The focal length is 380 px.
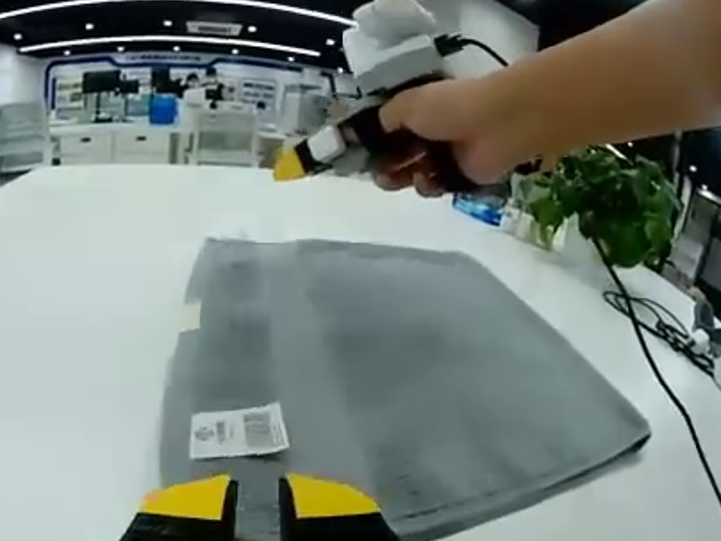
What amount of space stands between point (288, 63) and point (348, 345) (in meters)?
6.595

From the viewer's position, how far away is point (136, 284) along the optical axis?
0.284 meters

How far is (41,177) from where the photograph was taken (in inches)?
23.45

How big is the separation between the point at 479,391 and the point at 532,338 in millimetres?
150

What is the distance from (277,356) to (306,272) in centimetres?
15.2

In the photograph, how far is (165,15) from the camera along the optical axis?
14.007ft

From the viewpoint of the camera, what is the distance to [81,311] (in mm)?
228

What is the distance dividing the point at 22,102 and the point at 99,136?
0.652 metres

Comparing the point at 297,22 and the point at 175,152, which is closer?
the point at 175,152

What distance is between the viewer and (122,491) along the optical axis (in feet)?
0.392

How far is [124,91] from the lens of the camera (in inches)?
166.51

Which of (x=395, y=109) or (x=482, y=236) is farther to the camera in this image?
(x=482, y=236)

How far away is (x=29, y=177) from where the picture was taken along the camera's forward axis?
0.583 m

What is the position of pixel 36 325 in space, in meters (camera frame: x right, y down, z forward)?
(-0.228, 0.035, 0.195)

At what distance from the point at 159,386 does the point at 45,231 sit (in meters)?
0.338

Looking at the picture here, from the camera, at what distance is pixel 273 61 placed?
5602mm

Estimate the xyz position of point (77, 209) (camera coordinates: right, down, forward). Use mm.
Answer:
(-405, -101, 439)

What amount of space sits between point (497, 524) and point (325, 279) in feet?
0.915

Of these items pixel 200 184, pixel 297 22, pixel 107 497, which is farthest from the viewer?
pixel 297 22

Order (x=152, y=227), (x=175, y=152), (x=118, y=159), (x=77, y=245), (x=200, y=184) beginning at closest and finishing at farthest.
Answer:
(x=77, y=245) < (x=152, y=227) < (x=200, y=184) < (x=118, y=159) < (x=175, y=152)

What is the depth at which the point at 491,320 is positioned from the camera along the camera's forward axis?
39.0cm

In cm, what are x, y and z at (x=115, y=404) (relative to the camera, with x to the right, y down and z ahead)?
(-13.0, 7.1, 16.3)

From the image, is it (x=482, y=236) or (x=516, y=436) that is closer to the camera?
(x=516, y=436)
